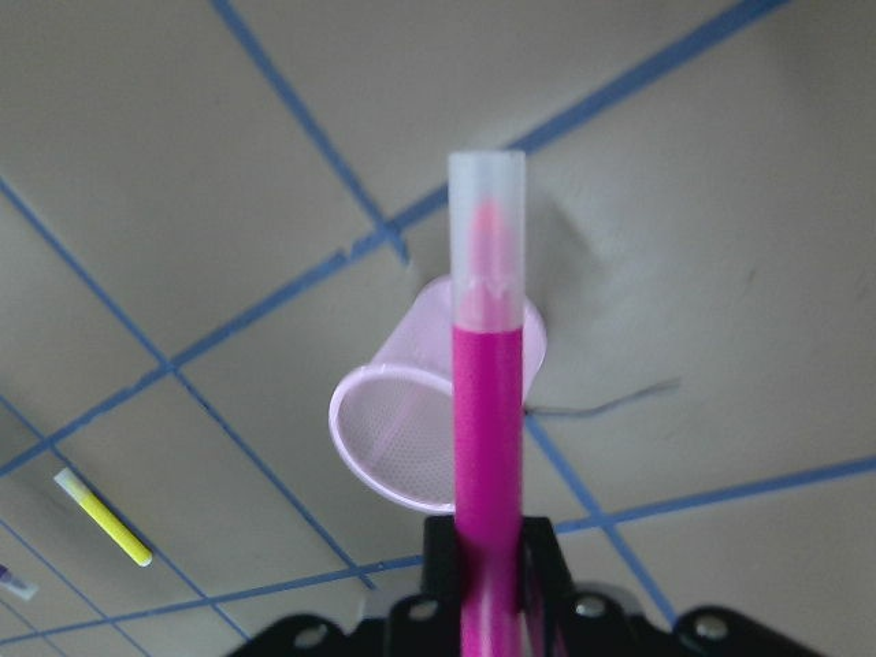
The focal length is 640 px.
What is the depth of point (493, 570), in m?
0.142
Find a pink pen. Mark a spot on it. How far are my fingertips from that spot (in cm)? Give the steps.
Where the fingertips would meet: at (487, 557), depth: about 16.0 cm
Pink pen: at (487, 181), depth: about 12.4 cm
Forward = object depth - fingertip depth = 12.4 - 16.0 = -3.6 cm
Right of the fingertips: about -0.3 cm
Down from the fingertips: about -8.6 cm
Total distance = sqrt(forward^2 + right^2 + down^2) = sqrt((-3.6)^2 + (-0.3)^2 + (-8.6)^2) = 9.3 cm
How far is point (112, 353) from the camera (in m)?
0.509
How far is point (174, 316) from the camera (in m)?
0.460
